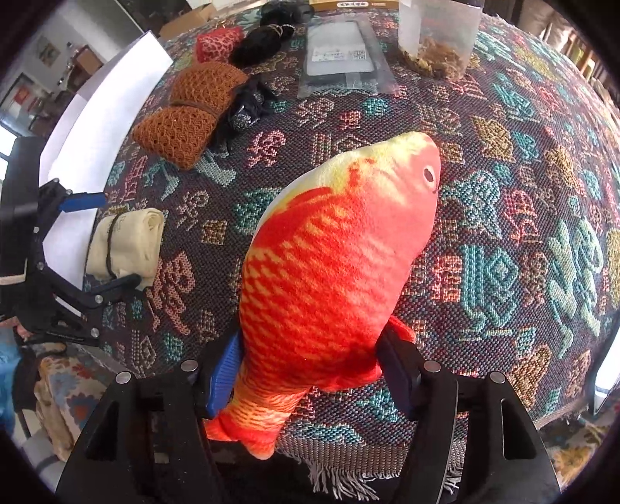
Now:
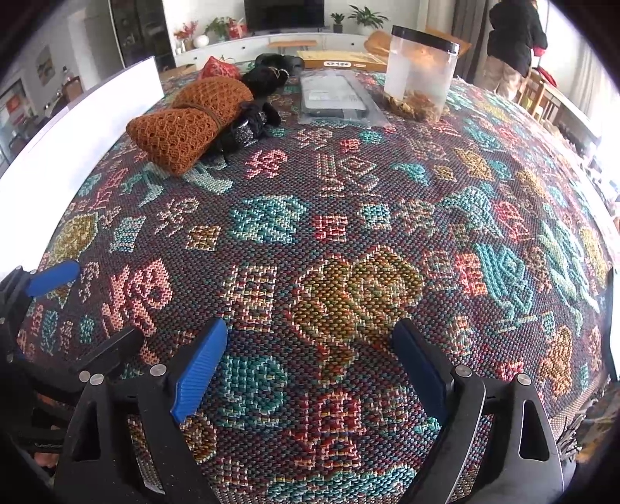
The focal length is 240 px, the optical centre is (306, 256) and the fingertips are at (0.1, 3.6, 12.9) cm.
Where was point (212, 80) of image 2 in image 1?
[202, 69]
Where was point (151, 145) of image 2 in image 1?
[157, 151]
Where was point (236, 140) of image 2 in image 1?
[234, 129]
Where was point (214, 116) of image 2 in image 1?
[209, 109]
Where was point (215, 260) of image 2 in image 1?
[223, 254]
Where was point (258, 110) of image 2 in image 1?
[253, 91]
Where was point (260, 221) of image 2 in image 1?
[257, 217]
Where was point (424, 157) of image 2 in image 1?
[432, 131]
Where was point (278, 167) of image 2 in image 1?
[276, 153]
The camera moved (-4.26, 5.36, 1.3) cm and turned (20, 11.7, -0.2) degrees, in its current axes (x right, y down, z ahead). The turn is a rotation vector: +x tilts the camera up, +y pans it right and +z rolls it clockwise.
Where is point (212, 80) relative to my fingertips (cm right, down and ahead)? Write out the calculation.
Match in image 1: (202, 69)
Lens distortion: significant, but it mostly cancels in the depth
Corrected for the turn = (202, 69) rotated by (-20, -11.7, 0.2) degrees = (164, 166)
Disparity in y = 166 - 80 = 86 px
Pixels from centre = 166 - 256 = -90 px
Depth = (focal length × move down - pixels from centre × move ahead) / disparity = (240 × 5.36 - (-90) × 1.3) / 86 = (1286.4 - (-117)) / 86 = 1403.4 / 86 = 16.3 cm
Right of the camera ≈ -8.6 cm
Down from the camera ≈ -16.1 cm
Offset = (right, down, depth) - fingertips = (-8.6, -16.1, 16.3) - (0.1, 3.6, 12.9) = (-8.7, -19.7, 3.4) cm
Between the fingers? no
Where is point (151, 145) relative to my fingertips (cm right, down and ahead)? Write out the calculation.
Match in image 1: (157, 151)
Lens distortion: significant, but it mostly cancels in the depth
Corrected for the turn = (157, 151) rotated by (-20, -11.7, 0.2) degrees = (97, 232)
Disparity in y = 232 - 145 = 87 px
Pixels from centre = 232 - 256 = -24 px
Depth = (focal length × move down - pixels from centre × move ahead) / disparity = (240 × 5.36 - (-24) × 1.3) / 87 = (1286.4 - (-31.2)) / 87 = 1317.6 / 87 = 15.1 cm
Right of the camera ≈ -12.8 cm
Down from the camera ≈ -9.1 cm
Offset = (right, down, depth) - fingertips = (-12.8, -9.1, 15.1) - (0.1, 3.6, 12.9) = (-12.9, -12.7, 2.2) cm
Between the fingers? no
